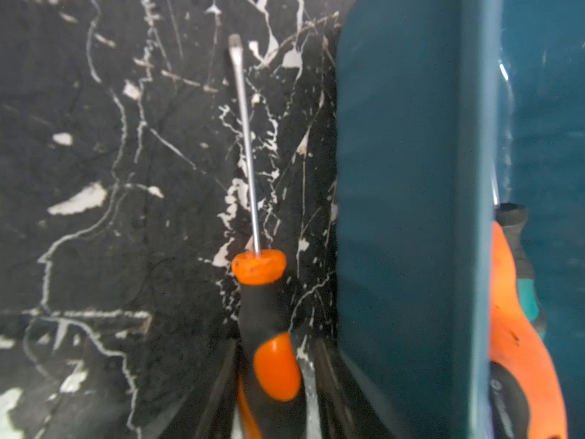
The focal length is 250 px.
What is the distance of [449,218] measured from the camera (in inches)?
2.49

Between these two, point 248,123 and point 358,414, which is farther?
point 248,123

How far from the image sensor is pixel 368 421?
0.208 feet

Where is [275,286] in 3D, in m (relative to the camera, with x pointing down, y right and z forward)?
(0.022, -0.007, 0.088)

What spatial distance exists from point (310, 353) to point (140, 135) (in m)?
0.108

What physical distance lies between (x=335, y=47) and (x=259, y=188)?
7.1cm

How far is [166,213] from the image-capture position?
8.3 centimetres

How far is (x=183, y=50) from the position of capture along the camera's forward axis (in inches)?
3.26

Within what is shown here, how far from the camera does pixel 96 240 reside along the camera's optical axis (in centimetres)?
7.5

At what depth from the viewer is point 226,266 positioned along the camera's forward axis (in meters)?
0.094

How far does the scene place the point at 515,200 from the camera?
17.4 centimetres

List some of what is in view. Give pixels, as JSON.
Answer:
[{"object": "dark teal plastic storage box", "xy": [410, 190]}]

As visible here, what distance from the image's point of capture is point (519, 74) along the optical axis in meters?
0.164

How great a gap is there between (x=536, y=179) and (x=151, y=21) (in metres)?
0.223

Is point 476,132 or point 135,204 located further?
point 135,204

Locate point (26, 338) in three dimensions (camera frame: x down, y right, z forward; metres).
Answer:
(0.033, -0.079, 0.068)
